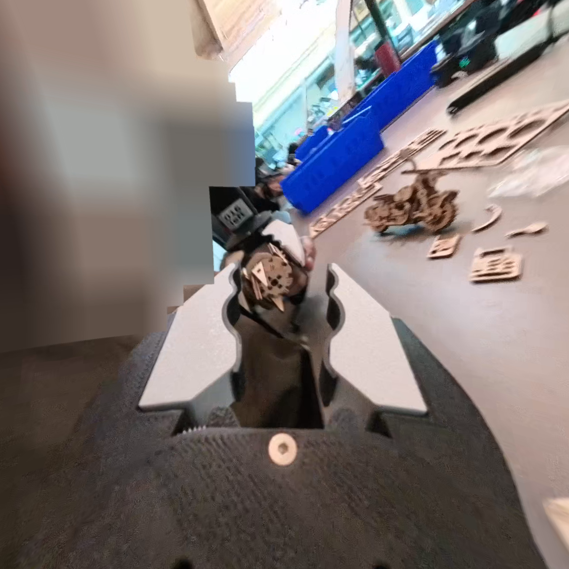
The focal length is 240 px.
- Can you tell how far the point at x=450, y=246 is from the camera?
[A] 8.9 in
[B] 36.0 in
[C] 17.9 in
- A
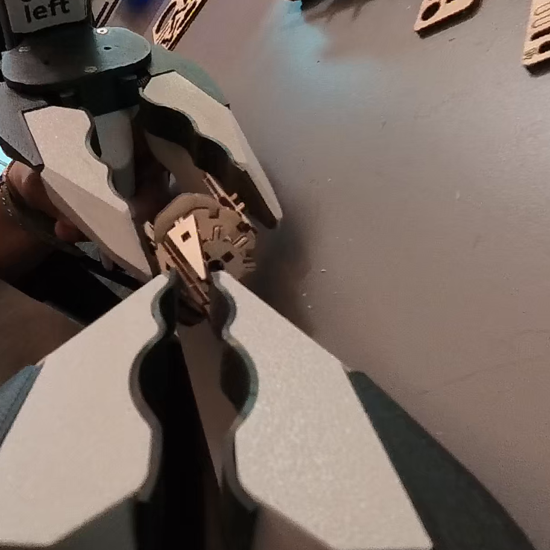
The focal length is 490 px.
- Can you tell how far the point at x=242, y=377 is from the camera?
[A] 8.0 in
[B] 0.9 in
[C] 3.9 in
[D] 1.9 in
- C
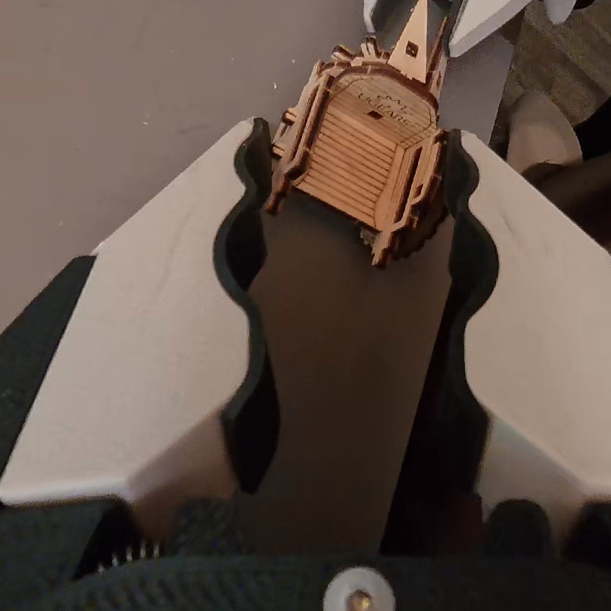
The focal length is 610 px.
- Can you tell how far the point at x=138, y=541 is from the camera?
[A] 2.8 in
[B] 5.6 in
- A
